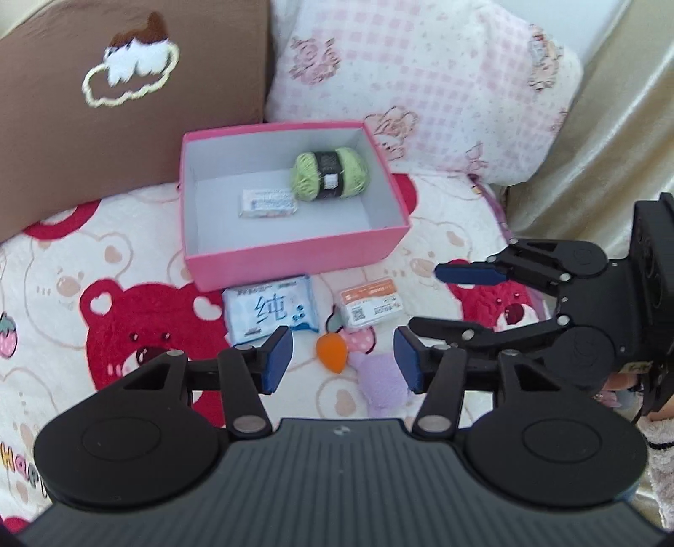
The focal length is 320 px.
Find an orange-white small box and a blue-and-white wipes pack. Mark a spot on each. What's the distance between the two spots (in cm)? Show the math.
Orange-white small box: at (373, 302), depth ≈ 44.0 cm
Blue-and-white wipes pack: at (260, 308), depth ≈ 41.7 cm
Gap in the image plane ≈ 15.4 cm
Depth gap = 44.0 - 41.7 = 2.3 cm
Straight-line distance = sqrt(gap in the image plane^2 + depth gap^2) = sqrt(15.4^2 + 2.3^2) = 15.6 cm
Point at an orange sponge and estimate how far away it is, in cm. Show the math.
Pixel: (331, 346)
Opposite edges: (320, 336), (345, 366)
Size in the image = sqrt((345 - 320)^2 + (366 - 336)^2) = 39 px
Actual size ≈ 5.2 cm
Distance from the camera = focal length * actual size / size in the image = 320 * 5.2 / 39 = 42.7 cm
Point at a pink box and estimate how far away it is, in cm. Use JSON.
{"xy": [239, 150], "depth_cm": 46.9}
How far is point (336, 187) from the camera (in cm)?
49.3
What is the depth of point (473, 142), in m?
0.57
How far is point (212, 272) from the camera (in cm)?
36.9
